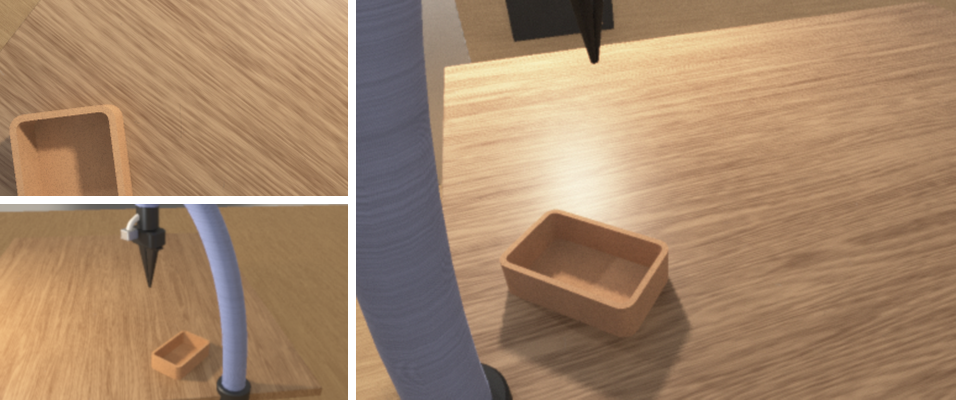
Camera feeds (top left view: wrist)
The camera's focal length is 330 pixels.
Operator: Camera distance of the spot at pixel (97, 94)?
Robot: 36.7 cm
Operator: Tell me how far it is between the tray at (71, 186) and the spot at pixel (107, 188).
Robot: 3.9 cm
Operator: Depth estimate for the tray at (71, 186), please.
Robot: 36.3 cm
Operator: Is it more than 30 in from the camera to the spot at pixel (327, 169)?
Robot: No
